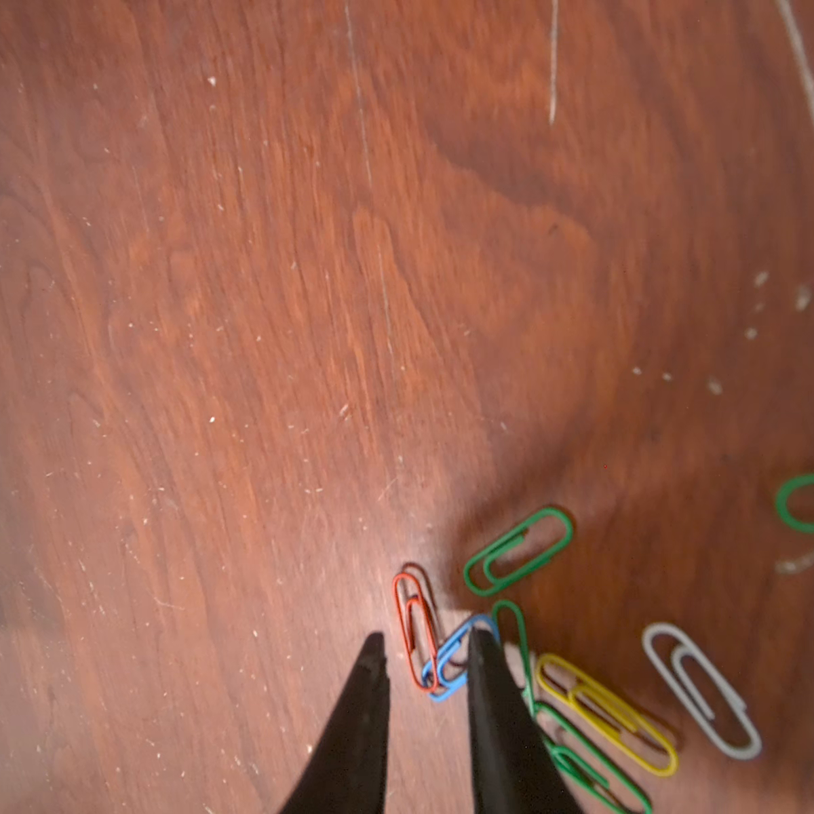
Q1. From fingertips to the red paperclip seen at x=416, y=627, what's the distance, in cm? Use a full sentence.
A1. The distance separating the red paperclip seen at x=416, y=627 from the fingertips is 1.5 centimeters.

